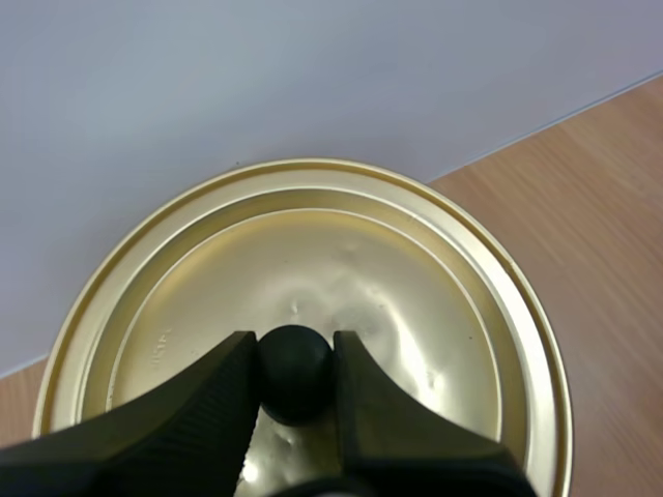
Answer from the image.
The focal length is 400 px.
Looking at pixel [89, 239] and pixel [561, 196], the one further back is pixel [561, 196].
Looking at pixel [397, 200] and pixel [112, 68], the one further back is pixel [397, 200].
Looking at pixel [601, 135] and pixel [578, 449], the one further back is pixel [601, 135].
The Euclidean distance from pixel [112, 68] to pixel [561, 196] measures 27.1 cm.
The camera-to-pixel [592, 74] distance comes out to 27.0 cm.
